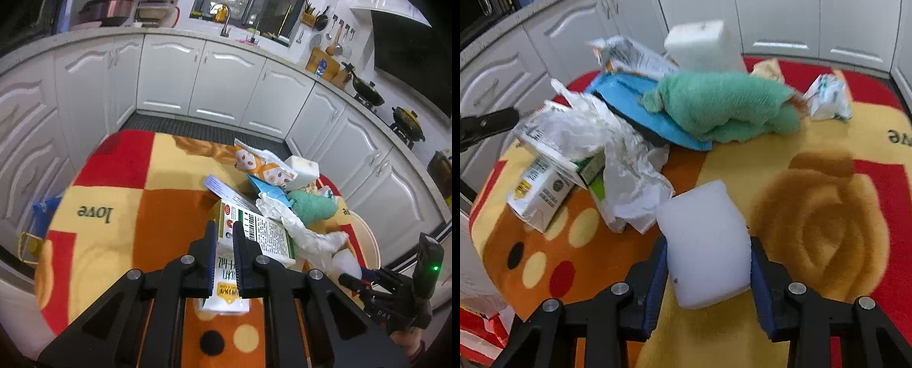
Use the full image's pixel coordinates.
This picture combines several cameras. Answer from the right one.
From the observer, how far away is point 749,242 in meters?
0.106

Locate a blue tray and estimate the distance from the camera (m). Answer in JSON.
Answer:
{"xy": [632, 94], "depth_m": 0.189}

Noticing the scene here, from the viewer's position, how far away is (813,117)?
18.5 centimetres

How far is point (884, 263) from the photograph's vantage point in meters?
0.108

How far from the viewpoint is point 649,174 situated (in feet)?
0.560

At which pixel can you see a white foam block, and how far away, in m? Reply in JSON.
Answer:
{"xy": [705, 249], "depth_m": 0.104}

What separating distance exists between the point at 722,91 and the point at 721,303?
141 millimetres

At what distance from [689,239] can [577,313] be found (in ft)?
0.196

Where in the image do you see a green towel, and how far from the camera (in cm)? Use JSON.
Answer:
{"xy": [724, 105], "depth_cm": 16.1}

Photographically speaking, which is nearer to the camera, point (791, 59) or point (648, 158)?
point (648, 158)

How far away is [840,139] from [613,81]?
8.06 inches

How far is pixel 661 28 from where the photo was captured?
4.022ft

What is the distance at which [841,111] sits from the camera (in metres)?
0.164

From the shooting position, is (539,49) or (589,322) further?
(539,49)

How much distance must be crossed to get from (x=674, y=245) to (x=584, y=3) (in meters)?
1.041

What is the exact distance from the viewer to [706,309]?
0.129 meters

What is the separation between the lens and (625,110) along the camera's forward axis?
0.590ft

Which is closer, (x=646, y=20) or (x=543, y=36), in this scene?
(x=543, y=36)

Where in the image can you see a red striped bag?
(470, 330)

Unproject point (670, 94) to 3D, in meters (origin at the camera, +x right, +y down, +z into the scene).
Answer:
(-0.013, -0.072, 0.181)

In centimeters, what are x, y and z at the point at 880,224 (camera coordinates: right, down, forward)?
(13.5, 2.9, 12.3)
